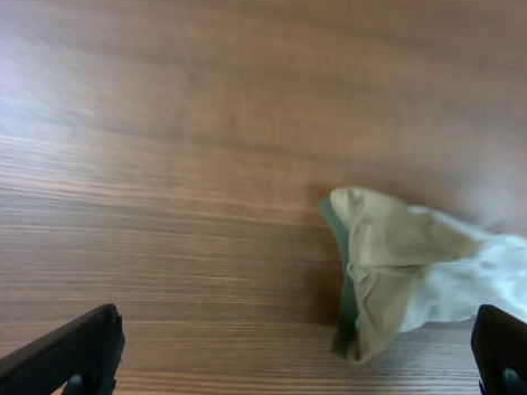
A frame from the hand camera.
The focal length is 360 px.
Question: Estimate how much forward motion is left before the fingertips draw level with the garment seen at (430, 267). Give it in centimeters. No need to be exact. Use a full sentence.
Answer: Along the gripper's pointing direction, the garment lies ahead of the fingertips by 18 centimeters.

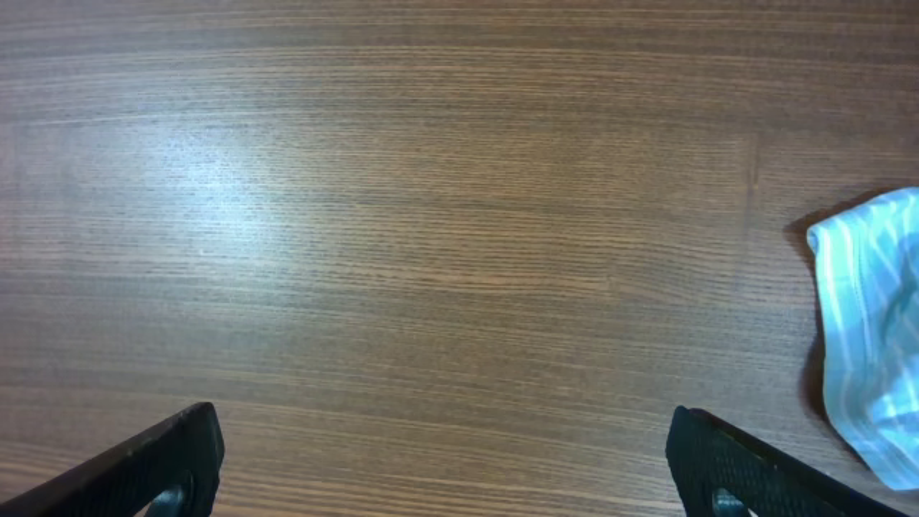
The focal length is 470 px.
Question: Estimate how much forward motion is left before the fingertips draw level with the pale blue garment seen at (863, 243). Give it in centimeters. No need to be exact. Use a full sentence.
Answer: Along the gripper's pointing direction, the pale blue garment lies ahead of the fingertips by 16 centimeters.

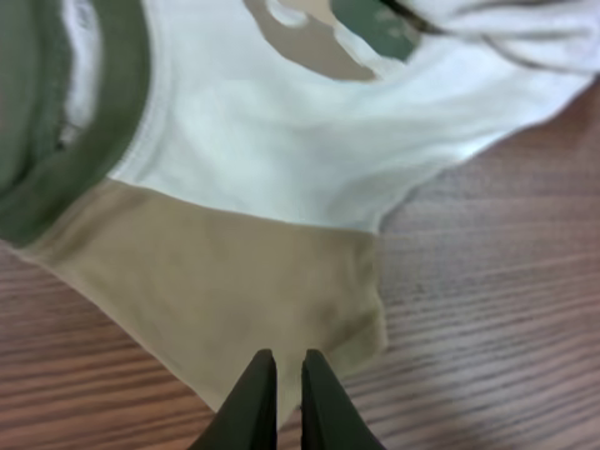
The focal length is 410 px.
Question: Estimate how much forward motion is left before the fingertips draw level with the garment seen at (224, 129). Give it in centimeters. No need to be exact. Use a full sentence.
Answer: Along the gripper's pointing direction, the garment seen at (224, 129) lies ahead of the fingertips by 8 centimeters.

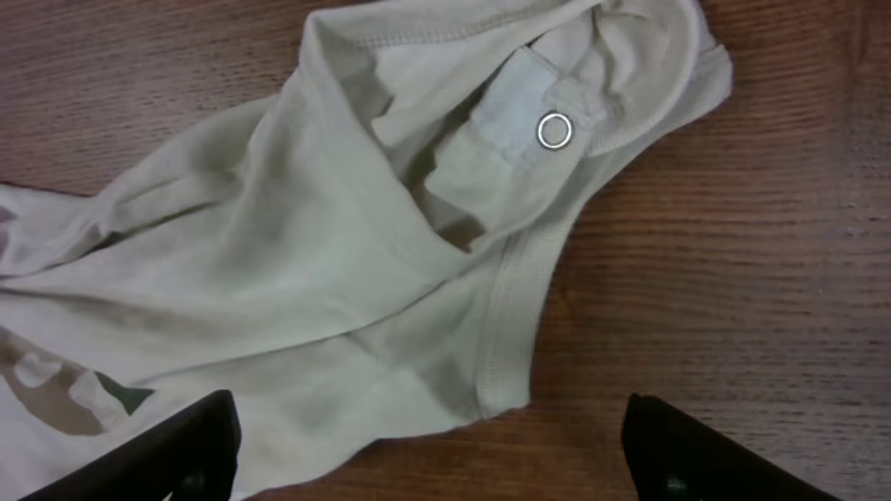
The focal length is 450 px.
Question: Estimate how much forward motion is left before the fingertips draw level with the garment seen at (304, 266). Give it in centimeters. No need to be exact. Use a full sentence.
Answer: Along the gripper's pointing direction, the garment lies ahead of the fingertips by 6 centimeters.

